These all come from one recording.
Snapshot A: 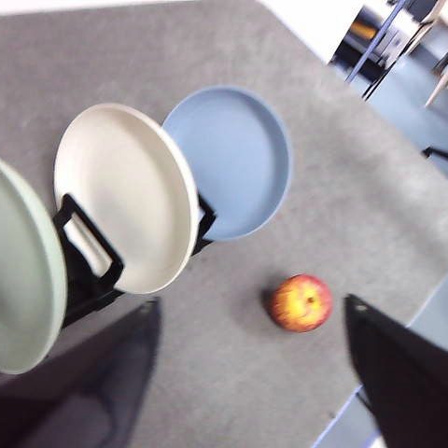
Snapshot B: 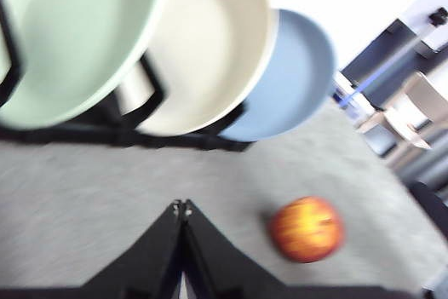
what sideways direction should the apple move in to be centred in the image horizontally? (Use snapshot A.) left
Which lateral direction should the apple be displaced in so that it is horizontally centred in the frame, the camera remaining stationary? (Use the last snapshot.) left
